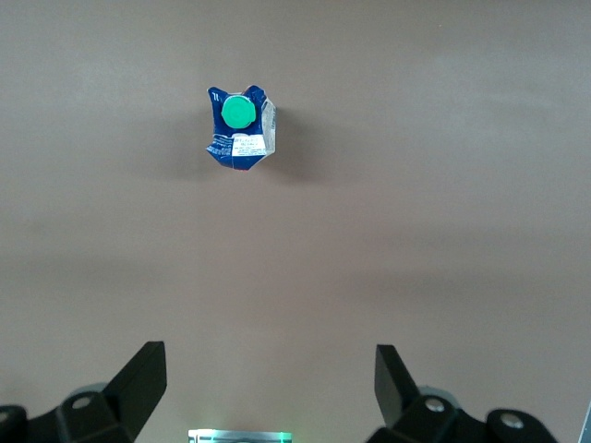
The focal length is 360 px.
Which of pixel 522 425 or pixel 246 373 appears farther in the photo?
pixel 246 373

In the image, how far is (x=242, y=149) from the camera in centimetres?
37.0

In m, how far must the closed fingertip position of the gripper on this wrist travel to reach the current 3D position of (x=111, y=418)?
0.079

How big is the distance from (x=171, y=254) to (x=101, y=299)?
151mm

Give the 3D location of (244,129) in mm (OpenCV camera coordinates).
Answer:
(-55, -97, 369)

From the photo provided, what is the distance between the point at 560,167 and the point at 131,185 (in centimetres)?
69.6

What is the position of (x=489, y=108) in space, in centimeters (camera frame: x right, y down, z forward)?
(30.1, -18.0, 55.6)

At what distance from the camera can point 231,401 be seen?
66.4 cm

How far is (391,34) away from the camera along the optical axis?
528 mm

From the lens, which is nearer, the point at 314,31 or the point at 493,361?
the point at 314,31

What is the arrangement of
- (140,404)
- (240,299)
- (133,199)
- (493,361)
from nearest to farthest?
(140,404)
(133,199)
(240,299)
(493,361)

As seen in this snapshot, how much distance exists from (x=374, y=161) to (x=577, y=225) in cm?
37.0

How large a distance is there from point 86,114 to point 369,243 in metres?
0.490

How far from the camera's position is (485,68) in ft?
1.779

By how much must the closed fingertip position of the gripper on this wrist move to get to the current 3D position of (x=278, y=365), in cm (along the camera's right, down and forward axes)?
(-2.5, 20.1, 48.5)

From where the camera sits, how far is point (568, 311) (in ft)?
2.096

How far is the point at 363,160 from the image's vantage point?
56.9cm

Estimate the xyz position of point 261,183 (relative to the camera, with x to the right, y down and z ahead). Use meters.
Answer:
(-0.058, -0.064, 0.573)

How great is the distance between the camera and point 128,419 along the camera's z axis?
0.121m

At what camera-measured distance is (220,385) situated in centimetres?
65.5

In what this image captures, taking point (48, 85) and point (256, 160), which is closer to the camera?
point (256, 160)

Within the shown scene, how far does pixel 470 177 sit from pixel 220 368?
1.792ft

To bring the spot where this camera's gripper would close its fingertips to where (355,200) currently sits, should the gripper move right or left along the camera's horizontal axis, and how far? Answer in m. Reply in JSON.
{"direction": "right", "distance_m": 0.104}

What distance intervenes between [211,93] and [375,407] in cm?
62.0

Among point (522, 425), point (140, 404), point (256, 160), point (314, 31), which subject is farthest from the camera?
point (314, 31)

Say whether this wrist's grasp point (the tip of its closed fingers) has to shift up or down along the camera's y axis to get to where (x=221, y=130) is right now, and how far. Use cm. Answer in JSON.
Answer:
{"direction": "up", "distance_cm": 15.5}

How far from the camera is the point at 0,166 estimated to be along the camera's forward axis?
556 millimetres
